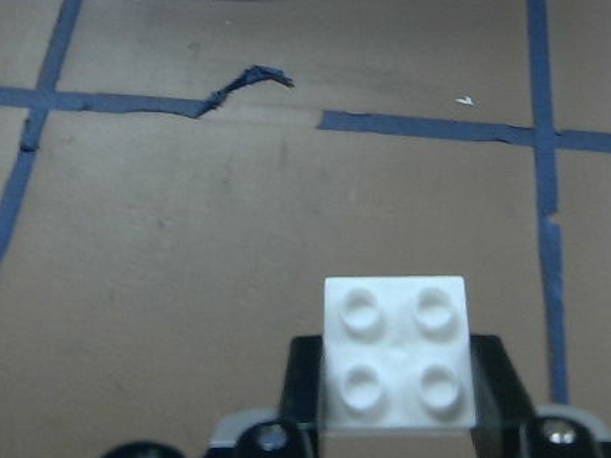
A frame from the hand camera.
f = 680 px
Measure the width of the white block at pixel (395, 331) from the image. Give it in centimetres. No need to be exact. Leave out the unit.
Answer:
3
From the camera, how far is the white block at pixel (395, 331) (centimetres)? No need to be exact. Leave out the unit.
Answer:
15
